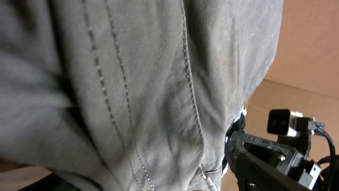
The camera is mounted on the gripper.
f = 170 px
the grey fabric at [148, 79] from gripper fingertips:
4 centimetres
